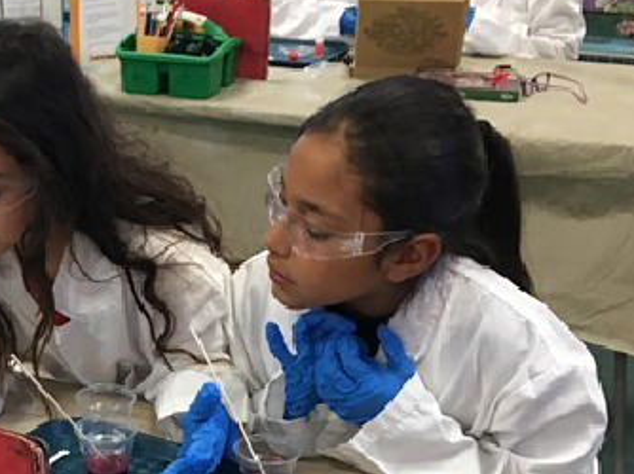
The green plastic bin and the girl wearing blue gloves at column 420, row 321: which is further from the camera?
the green plastic bin
